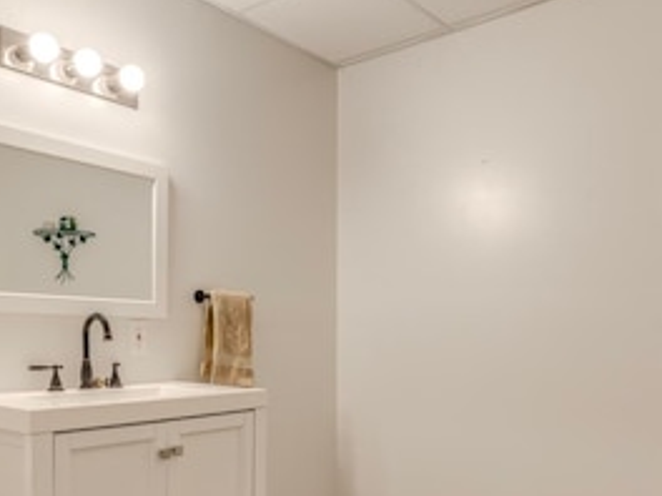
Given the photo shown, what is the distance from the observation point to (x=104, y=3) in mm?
2247

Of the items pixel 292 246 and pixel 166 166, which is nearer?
pixel 166 166

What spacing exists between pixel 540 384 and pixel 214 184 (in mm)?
1509

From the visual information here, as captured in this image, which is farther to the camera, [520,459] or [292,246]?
[292,246]

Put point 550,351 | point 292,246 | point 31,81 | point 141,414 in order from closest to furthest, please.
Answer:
point 141,414 < point 31,81 < point 550,351 < point 292,246

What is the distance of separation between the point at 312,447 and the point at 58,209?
154cm

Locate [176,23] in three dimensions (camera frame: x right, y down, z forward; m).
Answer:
(-0.58, -0.83, 2.48)

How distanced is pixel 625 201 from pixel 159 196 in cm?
168

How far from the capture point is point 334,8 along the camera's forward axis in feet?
8.71

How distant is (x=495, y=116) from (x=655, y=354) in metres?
1.13

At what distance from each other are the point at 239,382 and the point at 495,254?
45.5 inches

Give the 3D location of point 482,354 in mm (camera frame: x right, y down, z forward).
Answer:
(627, 455, 2580)

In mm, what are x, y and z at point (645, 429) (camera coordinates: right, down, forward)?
(1108, 651, 2170)

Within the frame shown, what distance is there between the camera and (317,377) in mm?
2915

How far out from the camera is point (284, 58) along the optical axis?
9.67 feet

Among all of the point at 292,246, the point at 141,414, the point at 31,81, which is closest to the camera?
the point at 141,414

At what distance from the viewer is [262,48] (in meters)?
2.84

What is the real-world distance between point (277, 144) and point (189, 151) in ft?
1.62

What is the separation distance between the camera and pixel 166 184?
2346 millimetres

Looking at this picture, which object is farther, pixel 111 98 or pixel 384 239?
pixel 384 239

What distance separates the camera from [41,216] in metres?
1.99

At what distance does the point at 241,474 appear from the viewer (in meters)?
1.98

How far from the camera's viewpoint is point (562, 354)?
7.80 ft
